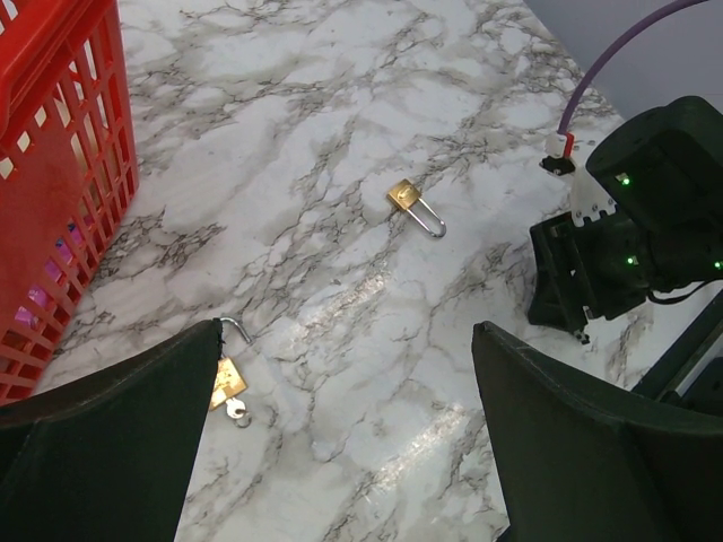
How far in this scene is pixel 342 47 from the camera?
0.528 m

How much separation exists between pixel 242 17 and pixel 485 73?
1.014 ft

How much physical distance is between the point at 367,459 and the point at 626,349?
32.1 centimetres

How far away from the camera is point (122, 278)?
0.380m

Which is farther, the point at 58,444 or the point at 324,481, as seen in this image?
the point at 324,481

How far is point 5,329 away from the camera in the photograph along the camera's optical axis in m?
0.248

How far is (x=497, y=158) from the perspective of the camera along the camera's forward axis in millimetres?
535

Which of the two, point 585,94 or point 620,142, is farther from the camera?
point 585,94

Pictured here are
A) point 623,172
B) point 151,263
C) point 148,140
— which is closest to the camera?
point 623,172

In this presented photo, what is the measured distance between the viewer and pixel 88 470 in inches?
3.11

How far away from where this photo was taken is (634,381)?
0.484 meters

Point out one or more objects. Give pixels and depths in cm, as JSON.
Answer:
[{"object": "brass padlock", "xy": [415, 208], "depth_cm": 48.0}]

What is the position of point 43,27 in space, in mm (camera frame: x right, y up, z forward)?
(-130, 100, 177)

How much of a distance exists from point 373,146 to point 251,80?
0.150m

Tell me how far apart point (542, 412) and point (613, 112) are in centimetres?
67.0

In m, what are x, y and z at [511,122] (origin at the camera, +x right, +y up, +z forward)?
(0.187, 0.196, 0.561)

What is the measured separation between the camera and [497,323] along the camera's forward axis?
46.3cm

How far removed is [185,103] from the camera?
0.450m
